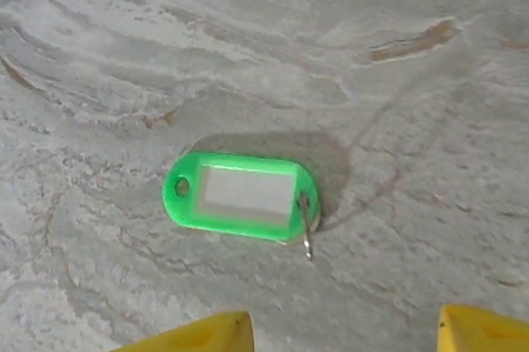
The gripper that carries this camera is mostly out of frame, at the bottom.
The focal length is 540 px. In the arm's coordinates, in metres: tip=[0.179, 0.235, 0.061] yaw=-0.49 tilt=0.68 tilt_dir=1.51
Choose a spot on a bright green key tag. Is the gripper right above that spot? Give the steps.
Bright green key tag: at (232, 193)
Spot straight below the gripper: (404, 298)
Offset right in the picture ~ -0.048 m
Offset up in the picture ~ 0.028 m
Picture right, in the arm's axes = (cos(yaw), sin(yaw)) = (cos(-0.49), sin(-0.49)) = (0.882, -0.471)
Picture up, in the arm's axes = (-sin(yaw), cos(yaw)) = (0.471, 0.882)
Move = offset right * picture right + offset up * picture up = -0.048 * (0.882, -0.471) + 0.028 * (0.471, 0.882) = (-0.029, 0.047) m
Target = tip + move = (0.179, 0.235) + (-0.029, 0.047) = (0.150, 0.282) m
Distance to move = sqrt((-0.029)**2 + 0.047**2) = 0.055 m
Lined up (within 0.02 m)? 0.055 >= 0.02, so no
